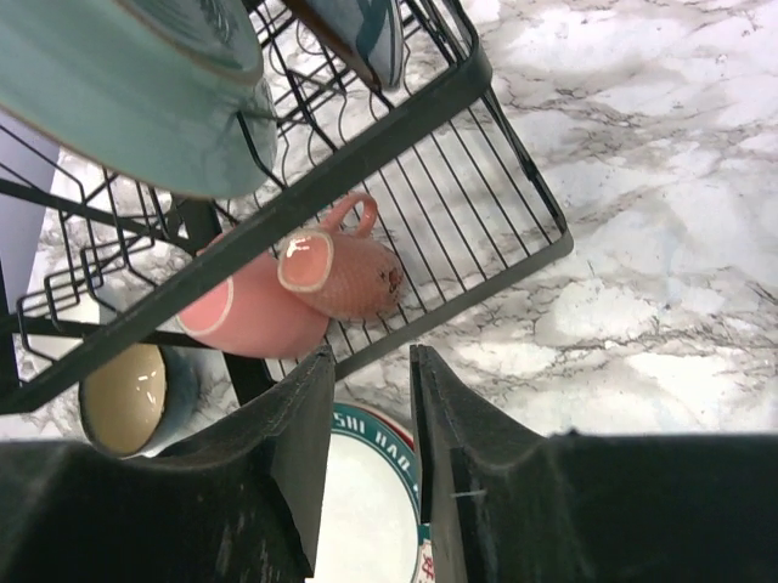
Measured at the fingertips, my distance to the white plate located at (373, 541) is 28 centimeters.
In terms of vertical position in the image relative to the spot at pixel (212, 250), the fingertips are further down.
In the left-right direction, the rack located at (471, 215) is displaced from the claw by 7 centimeters to the right.
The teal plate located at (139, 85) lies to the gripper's left.
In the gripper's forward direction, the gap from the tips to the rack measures 22 centimeters.
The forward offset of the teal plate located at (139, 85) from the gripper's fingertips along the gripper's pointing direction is 4 centimeters.
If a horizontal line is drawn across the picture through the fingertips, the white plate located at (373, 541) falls below it.
